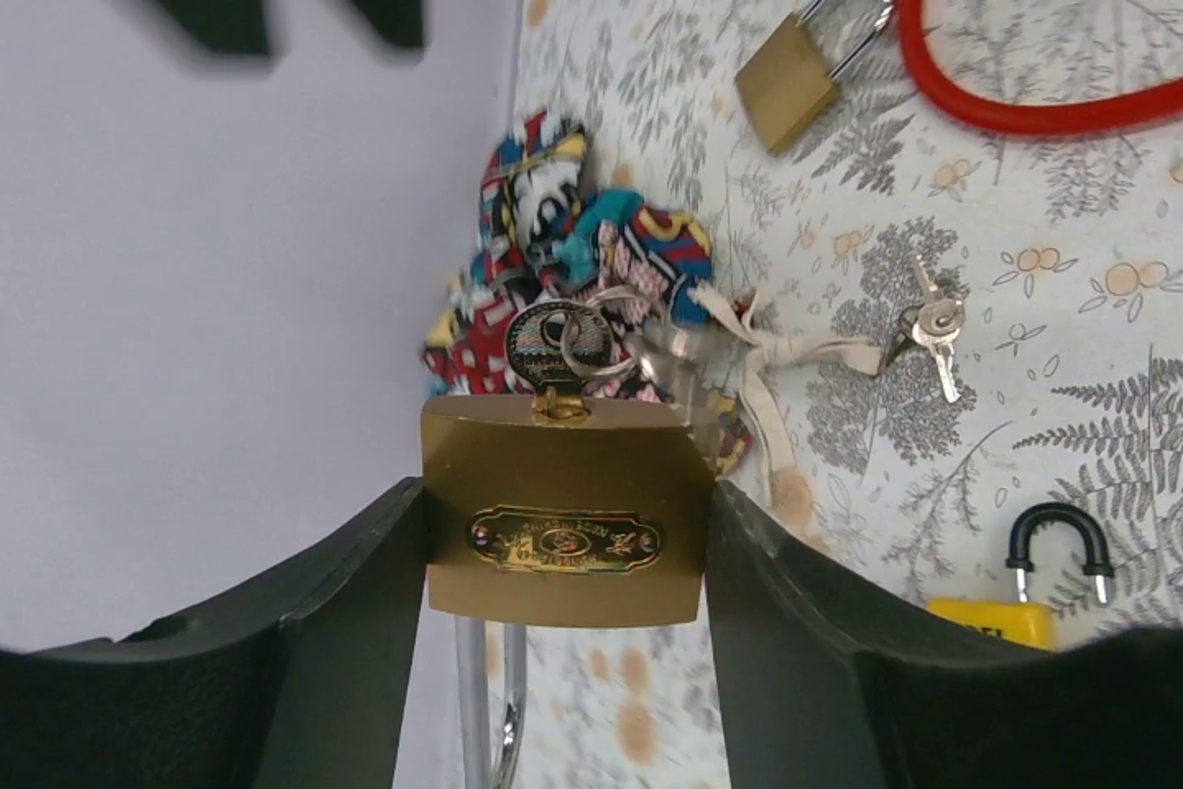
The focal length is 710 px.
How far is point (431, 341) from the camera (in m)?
0.672
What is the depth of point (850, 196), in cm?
37.9
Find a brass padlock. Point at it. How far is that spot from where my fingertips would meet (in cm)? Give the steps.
Where the fingertips would meet: at (568, 491), depth ~ 14.9 cm
Brass padlock: at (567, 475), depth ~ 13.2 cm
Ahead = object depth - fingertip depth = 13.2 - 14.9 = -1.7 cm
Right of the fingertips ~ 0.0 cm
Down from the fingertips ~ -0.5 cm
Total distance = sqrt(ahead**2 + right**2 + down**2) = sqrt((-1.7)**2 + 0.0**2 + (-0.5)**2) = 1.8 cm
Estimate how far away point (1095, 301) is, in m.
0.283
